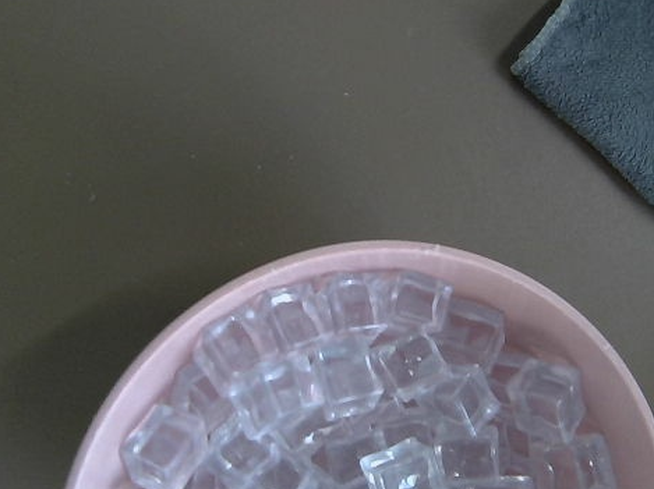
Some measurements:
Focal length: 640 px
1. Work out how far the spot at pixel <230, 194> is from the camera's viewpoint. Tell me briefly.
The distance from the camera to the spot at pixel <230, 194> is 300mm.
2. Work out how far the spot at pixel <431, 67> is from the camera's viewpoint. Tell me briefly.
The distance from the camera to the spot at pixel <431, 67> is 310mm.
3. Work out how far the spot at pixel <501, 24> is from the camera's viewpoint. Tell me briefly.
The distance from the camera to the spot at pixel <501, 24> is 314mm.
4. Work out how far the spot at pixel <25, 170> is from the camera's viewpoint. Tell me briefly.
The distance from the camera to the spot at pixel <25, 170> is 292mm.
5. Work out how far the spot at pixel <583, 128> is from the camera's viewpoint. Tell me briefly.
The distance from the camera to the spot at pixel <583, 128> is 307mm.
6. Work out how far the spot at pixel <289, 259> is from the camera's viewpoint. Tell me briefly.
The distance from the camera to the spot at pixel <289, 259> is 203mm.
